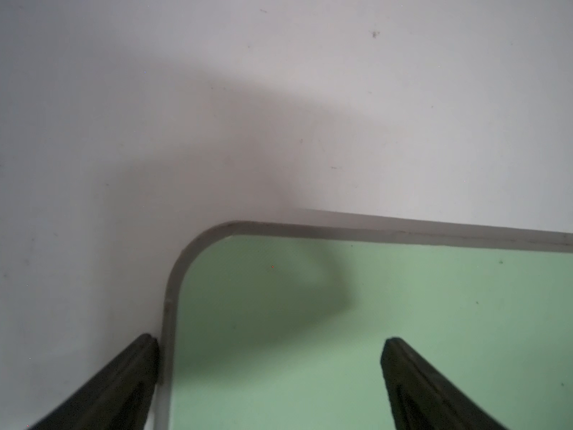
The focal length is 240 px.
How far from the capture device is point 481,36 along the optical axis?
0.153m

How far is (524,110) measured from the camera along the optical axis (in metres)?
0.164

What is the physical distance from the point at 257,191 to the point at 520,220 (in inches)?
6.61

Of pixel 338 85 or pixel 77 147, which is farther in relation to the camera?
pixel 338 85

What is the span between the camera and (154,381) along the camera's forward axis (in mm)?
92

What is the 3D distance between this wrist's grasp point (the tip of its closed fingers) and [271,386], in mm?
23

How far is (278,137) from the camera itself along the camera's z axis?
0.110m

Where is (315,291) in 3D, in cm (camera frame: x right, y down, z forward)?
(1.3, 3.3, 11.4)

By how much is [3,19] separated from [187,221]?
0.300ft

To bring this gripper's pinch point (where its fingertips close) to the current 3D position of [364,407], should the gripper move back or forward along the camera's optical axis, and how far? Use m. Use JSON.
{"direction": "forward", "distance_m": 0.024}

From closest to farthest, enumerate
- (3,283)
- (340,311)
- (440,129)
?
(3,283) → (340,311) → (440,129)

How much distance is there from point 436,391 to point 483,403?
0.115 metres

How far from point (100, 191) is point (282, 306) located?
85 millimetres

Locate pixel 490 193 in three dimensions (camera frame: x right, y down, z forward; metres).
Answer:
(0.122, -0.012, 0.151)

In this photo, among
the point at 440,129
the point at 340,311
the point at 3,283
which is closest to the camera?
the point at 3,283

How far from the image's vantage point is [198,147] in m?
0.099

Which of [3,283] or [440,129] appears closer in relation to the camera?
[3,283]

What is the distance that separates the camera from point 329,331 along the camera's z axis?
11.5 centimetres

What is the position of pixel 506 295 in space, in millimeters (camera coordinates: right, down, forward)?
(131, 45, 152)

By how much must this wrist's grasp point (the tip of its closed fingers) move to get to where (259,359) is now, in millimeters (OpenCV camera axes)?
(-7, 9, 8)

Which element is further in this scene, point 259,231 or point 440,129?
point 440,129

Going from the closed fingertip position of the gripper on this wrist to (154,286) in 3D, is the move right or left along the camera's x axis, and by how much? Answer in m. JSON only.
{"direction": "left", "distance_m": 0.047}

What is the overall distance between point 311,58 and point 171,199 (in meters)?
0.091

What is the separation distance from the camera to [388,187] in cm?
12.9

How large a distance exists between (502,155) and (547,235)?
0.197 ft

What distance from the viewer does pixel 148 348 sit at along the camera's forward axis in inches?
3.39

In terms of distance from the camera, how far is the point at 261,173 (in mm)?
108
